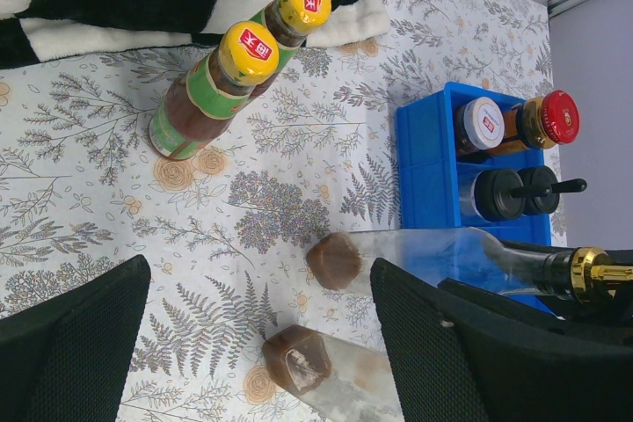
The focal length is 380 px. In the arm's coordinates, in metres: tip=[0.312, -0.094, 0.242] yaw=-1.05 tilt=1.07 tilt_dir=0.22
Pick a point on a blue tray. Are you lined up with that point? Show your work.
Blue tray: pixel (428, 167)
Going straight down, the gripper lands at: (148, 261)
Gap right in the picture ≈ 0.318 m
Gap up in the picture ≈ 0.115 m
Picture right, in the arm's axes = (cos(yaw), sin(yaw)) = (cos(-1.05), sin(-1.05)) = (0.498, -0.867)
Picture up, in the arm's axes = (-sin(yaw), cos(yaw)) = (0.867, 0.498)
Move = gap right * picture right + gap up * picture up = 0.318 * (0.498, -0.867) + 0.115 * (0.867, 0.498) = (0.258, -0.218) m
Goal = tip + move = (0.312, -0.094) + (0.258, -0.218) = (0.570, -0.312) m
Distance to move = sqrt(0.258^2 + (-0.218)^2) = 0.338 m
Lined up (within 0.02 m)? 0.338 >= 0.02, so no
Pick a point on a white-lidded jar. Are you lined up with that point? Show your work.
White-lidded jar: pixel (477, 118)
Going straight down, the gripper lands at: (148, 261)
Gap right in the picture ≈ 0.342 m
Gap up in the picture ≈ 0.164 m
Picture right, in the arm's axes = (cos(yaw), sin(yaw)) = (cos(-1.05), sin(-1.05)) = (0.498, -0.867)
Picture up, in the arm's axes = (-sin(yaw), cos(yaw)) = (0.867, 0.498)
Move = gap right * picture right + gap up * picture up = 0.342 * (0.498, -0.867) + 0.164 * (0.867, 0.498) = (0.313, -0.215) m
Goal = tip + move = (0.312, -0.094) + (0.313, -0.215) = (0.625, -0.309) m
Distance to move = sqrt(0.313^2 + (-0.215)^2) = 0.380 m
Lined up (within 0.02 m)? 0.380 >= 0.02, so no
